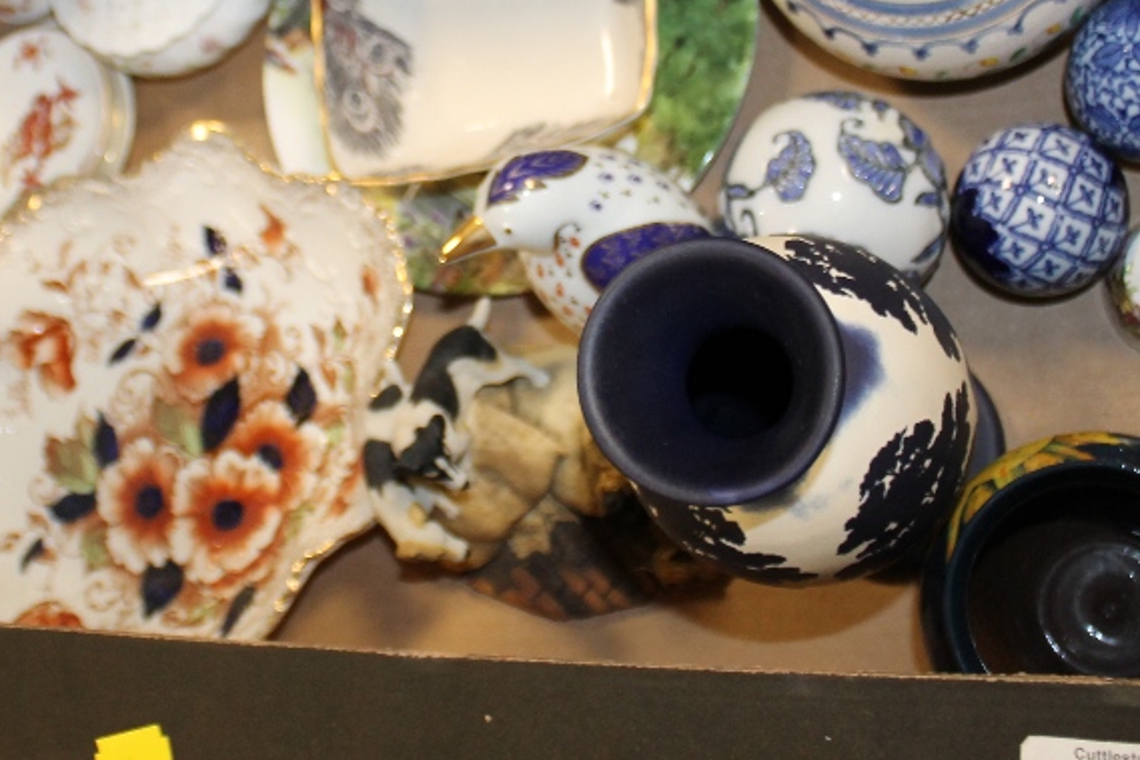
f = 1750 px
Q1. Which of the black ceramic mug and the small animal figurine located at <515, 484> is at the front, depth-wise? Answer in a sentence.
A1. The black ceramic mug is the nearer one.

Q2. Kindly provide the distance between the black ceramic mug located at <1118, 560> and the small animal figurine located at <515, 484>. Tell me briefly.
A2. About 20.9 cm.

